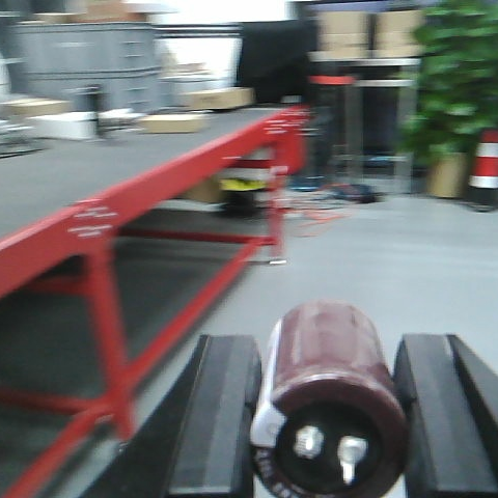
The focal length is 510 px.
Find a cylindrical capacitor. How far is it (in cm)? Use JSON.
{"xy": [328, 430], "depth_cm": 9.3}
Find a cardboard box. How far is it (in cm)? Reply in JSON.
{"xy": [162, 123], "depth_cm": 130.1}
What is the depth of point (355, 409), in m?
0.09
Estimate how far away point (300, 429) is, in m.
0.09
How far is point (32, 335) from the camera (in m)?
1.99
